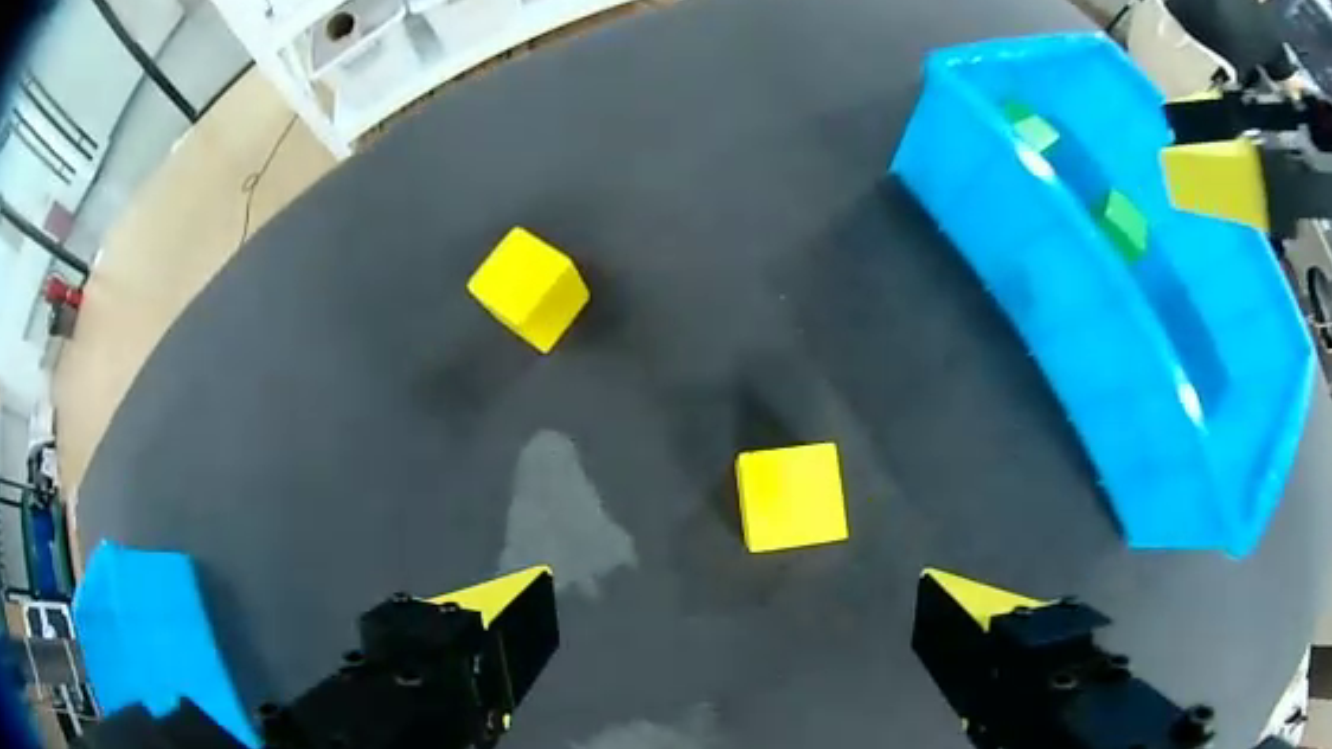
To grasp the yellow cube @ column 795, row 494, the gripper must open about 31 mm.
